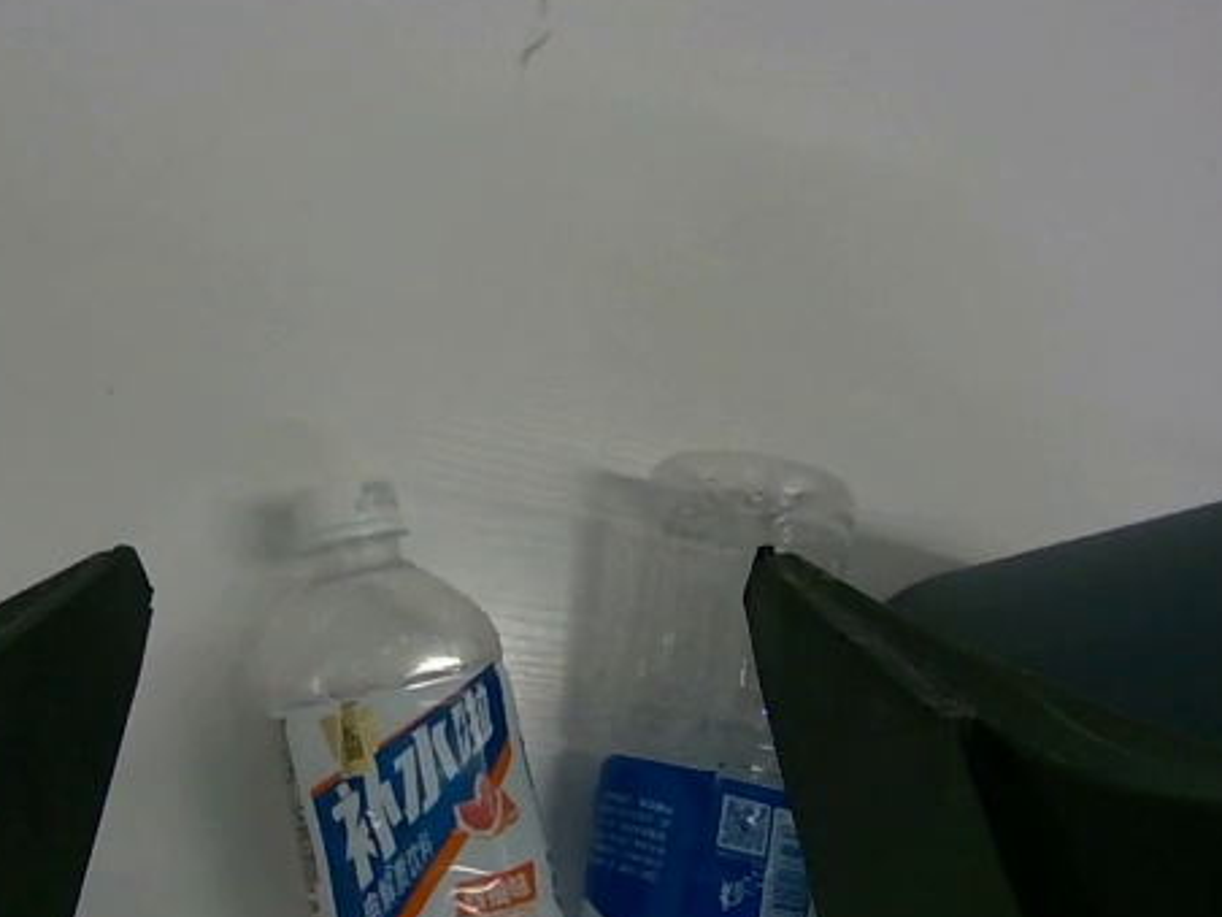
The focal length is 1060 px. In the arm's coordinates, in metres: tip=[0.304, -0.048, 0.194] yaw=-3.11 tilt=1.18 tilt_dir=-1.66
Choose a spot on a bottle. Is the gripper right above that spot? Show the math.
Bottle: pixel (417, 818)
Where the gripper would land: (324, 657)
Error right in the image ≈ 0.024 m
Error up in the image ≈ -0.039 m
Image right, in the arm's axes = (cos(yaw), sin(yaw)) = (cos(-3.11), sin(-3.11)) = (-1.000, -0.032)
Image up, in the arm's axes = (-sin(yaw), cos(yaw)) = (0.032, -1.000)
Move = error right * image right + error up * image up = 0.024 * (-1.000, -0.032) + (-0.039) * (0.032, -1.000) = (-0.025, 0.038) m
Goal = tip + move = (0.304, -0.048) + (-0.025, 0.038) = (0.279, -0.010) m
Length of the move = sqrt((-0.025)^2 + 0.038^2) = 0.045 m
Lined up (within 0.02 m)? 0.045 >= 0.02, so no
